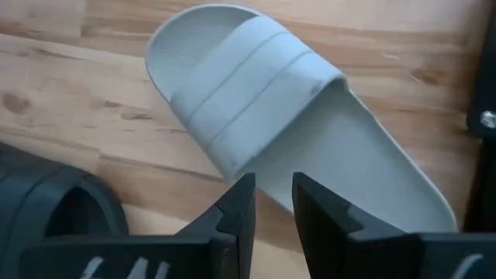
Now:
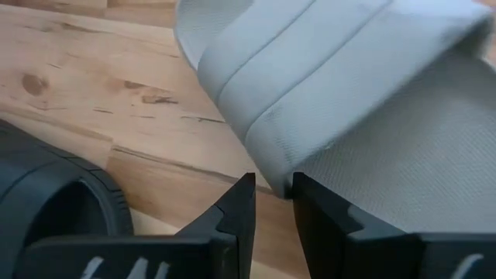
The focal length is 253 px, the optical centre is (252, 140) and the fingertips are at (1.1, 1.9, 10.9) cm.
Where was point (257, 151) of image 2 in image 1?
[216, 159]
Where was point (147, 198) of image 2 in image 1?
[133, 194]
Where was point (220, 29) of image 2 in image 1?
[181, 70]
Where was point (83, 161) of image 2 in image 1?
[76, 169]
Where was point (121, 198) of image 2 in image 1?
[113, 197]
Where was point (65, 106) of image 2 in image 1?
[50, 123]
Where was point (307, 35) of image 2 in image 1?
[240, 84]
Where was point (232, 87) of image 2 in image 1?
[195, 118]
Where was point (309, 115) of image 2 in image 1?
[244, 136]
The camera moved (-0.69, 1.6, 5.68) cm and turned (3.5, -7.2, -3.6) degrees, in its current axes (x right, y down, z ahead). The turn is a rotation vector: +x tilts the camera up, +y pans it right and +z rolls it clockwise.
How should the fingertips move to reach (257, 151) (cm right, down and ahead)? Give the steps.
Same point in image 1: (216, 159)
Lens distortion: small
With the camera's turn undone = (216, 159) rotated by (-3.5, 7.2, 3.6) degrees = (246, 173)
Disparity in y = 173 - 151 = 22 px
Pixels from centre = 173 - 140 = 33 px
Depth = (focal length * move down - pixels from centre * move ahead) / disparity = (253 * 1.6 - 33 * 5.68) / 22 = (404.8 - 187.44) / 22 = 217.36 / 22 = 9.9 cm
Right of the camera = (x - centre x) * depth / focal length = (257 - 252) * 9.9 / 253 = 0.2 cm
Down from the camera = (y - centre y) * depth / focal length = (151 - 140) * 9.9 / 253 = 0.4 cm
Offset = (right, down, depth) - fingertips = (0.2, 0.4, 9.9) - (1.1, 1.9, 10.9) = (-0.9, -1.5, -1.0) cm
Between the fingers? maybe
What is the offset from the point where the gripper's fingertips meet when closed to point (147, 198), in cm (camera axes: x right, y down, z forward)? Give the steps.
Same point in image 1: (133, 194)
Lens distortion: small
With the camera's turn undone = (133, 194) rotated by (-3.5, 7.2, 3.6) degrees = (165, 201)
Disparity in x = 165 - 147 = 18 px
Pixels from centre = 165 - 252 = -87 px
Depth = (focal length * move right - pixels from centre * move ahead) / disparity = (253 * (-0.69) - (-87) * 5.68) / 18 = (-174.57 - (-494.16)) / 18 = 319.59 / 18 = 17.8 cm
Right of the camera = (x - centre x) * depth / focal length = (147 - 252) * 17.8 / 253 = -7.4 cm
Down from the camera = (y - centre y) * depth / focal length = (198 - 140) * 17.8 / 253 = 4.1 cm
Offset = (right, down, depth) - fingertips = (-7.4, 4.1, 17.8) - (1.1, 1.9, 10.9) = (-8.5, 2.2, 6.9) cm
Between the fingers? no
